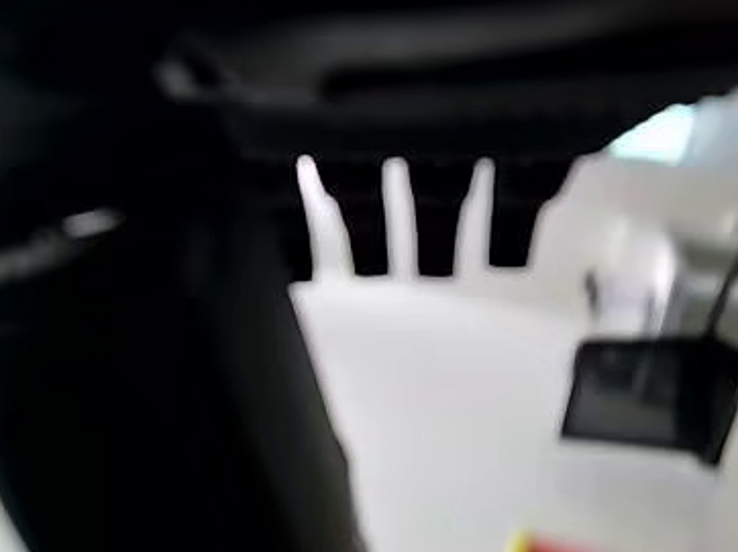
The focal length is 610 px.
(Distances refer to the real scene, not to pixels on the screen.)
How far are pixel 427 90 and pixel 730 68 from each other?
0.095 ft

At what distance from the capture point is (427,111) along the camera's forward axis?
0.06 meters

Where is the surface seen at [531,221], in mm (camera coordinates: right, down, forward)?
(41, -14, 152)

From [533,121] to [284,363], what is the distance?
39 millimetres

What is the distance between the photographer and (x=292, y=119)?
0.222 ft

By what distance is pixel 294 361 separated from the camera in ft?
0.21

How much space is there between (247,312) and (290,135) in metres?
0.02

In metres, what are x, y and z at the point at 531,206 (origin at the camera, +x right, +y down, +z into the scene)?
(0.040, -0.017, 0.147)

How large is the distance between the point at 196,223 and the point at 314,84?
16mm

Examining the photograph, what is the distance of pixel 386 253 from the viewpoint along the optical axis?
0.552 feet

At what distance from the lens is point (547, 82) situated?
2.26 inches

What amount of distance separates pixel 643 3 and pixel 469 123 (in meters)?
0.02

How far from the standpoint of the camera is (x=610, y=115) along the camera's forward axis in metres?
0.06

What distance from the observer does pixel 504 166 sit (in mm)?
139

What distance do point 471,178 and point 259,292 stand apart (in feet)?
0.35

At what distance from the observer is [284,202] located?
0.12 meters

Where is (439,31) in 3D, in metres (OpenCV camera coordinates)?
(0.006, -0.021, 0.053)

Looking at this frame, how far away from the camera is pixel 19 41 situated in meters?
0.05
